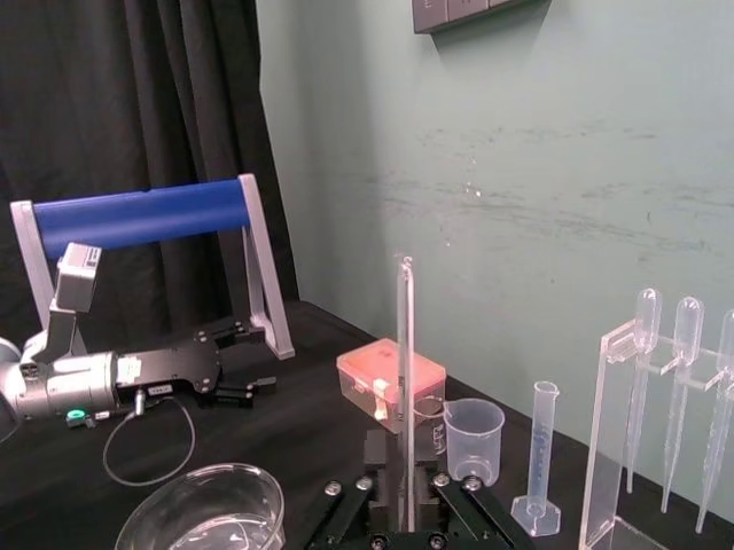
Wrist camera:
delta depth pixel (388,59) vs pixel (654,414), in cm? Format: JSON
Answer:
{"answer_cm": 31.6}
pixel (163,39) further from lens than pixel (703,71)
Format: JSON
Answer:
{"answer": true}
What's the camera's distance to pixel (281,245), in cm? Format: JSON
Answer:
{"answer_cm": 105.6}
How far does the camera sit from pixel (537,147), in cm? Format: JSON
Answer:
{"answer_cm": 71.6}
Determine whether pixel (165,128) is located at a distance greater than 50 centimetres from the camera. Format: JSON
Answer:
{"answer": true}
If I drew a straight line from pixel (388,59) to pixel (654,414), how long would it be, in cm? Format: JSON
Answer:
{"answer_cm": 81.6}
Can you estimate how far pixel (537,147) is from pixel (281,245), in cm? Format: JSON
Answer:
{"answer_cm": 59.7}
